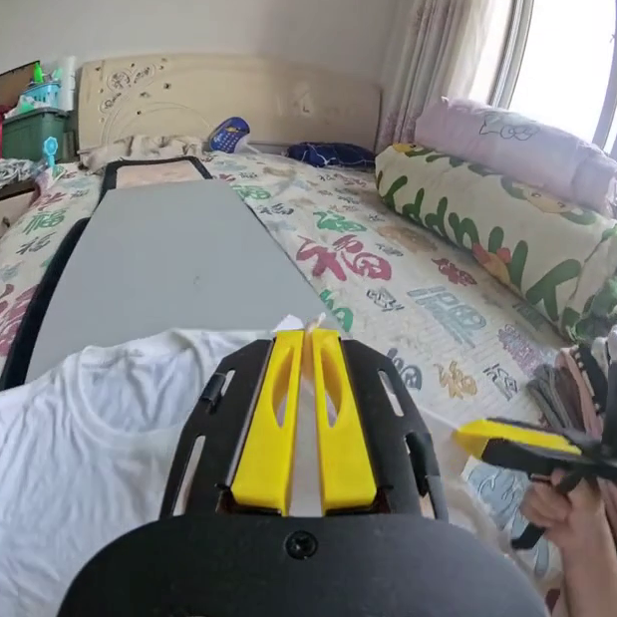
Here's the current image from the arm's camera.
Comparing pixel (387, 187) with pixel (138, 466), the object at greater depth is pixel (387, 187).
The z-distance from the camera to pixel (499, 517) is 262 millimeters.
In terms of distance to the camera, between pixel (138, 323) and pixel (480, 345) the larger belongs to pixel (480, 345).
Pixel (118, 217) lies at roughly 771 millimeters from the camera.
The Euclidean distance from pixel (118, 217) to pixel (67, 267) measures 314 millimeters.
